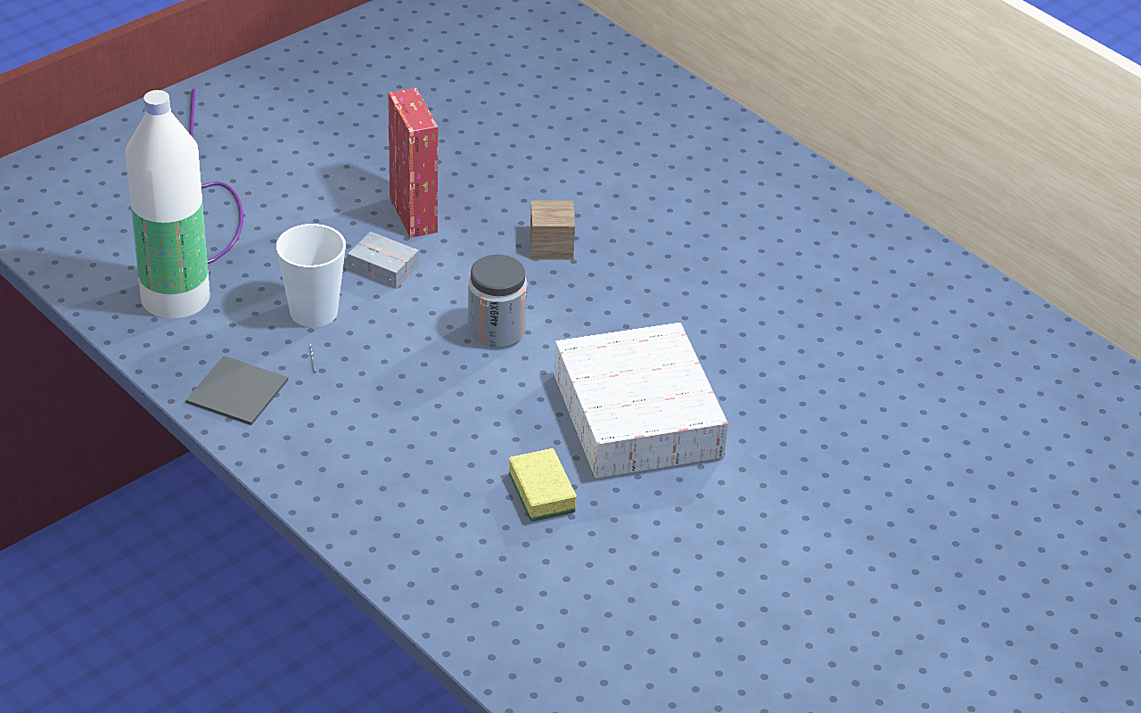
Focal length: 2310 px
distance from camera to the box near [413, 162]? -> Seen from the camera, the box near [413, 162] lies at a depth of 3.00 m.
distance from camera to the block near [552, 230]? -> From the lens, the block near [552, 230] is about 3.03 m away.
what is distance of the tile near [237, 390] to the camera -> The camera is separated from the tile near [237, 390] by 2.83 m.
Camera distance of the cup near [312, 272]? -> The estimated depth of the cup near [312, 272] from the camera is 2.86 m.
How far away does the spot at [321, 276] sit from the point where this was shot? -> The depth of the spot at [321, 276] is 2.87 m.
